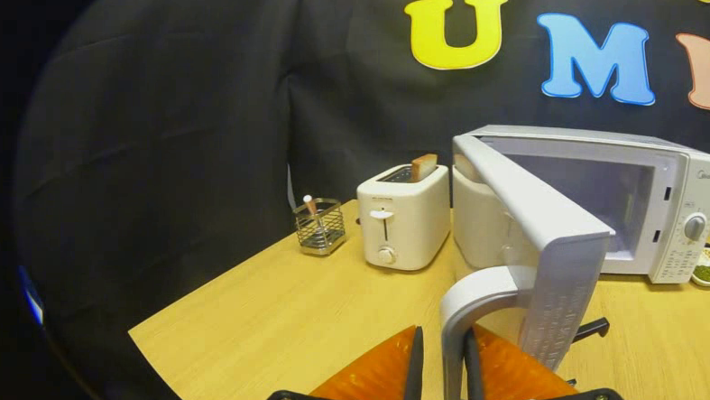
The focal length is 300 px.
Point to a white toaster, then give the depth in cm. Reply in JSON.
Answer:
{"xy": [402, 218], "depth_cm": 44.9}

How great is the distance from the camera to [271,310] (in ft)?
1.404

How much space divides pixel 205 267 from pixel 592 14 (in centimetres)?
141.5

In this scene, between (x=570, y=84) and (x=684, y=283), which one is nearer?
(x=684, y=283)

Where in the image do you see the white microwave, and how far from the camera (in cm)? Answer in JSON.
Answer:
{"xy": [675, 209], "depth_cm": 21.3}

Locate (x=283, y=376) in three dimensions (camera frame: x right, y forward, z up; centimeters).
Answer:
(-10.4, 28.6, -23.1)

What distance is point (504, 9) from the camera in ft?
1.943

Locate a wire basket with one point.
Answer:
(320, 226)

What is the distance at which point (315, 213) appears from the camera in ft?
1.807

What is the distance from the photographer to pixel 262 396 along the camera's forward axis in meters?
0.254

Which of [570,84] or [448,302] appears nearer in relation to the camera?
[448,302]

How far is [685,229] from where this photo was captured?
0.659 ft

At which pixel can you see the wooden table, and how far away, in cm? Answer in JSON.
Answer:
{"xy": [283, 318], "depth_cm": 40.3}

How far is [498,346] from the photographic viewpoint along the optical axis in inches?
3.93

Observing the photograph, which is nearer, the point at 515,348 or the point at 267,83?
the point at 515,348

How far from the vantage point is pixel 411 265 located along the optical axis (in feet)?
1.546

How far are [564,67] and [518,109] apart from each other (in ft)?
0.651

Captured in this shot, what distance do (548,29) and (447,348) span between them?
2.887 ft

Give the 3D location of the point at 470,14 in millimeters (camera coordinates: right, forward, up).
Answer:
(278, 653, 628)

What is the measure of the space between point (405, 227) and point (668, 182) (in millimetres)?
405

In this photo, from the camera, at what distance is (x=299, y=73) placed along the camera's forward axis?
3.124 feet
